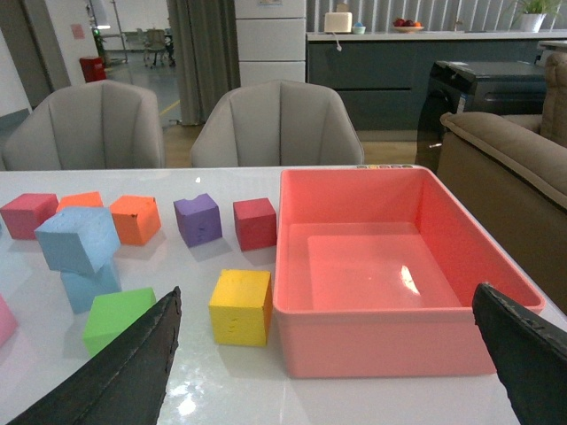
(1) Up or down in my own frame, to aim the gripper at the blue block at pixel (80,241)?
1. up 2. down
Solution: 2
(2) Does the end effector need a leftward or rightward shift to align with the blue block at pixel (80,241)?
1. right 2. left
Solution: 2
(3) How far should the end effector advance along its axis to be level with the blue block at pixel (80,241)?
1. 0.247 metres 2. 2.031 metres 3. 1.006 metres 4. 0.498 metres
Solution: 1
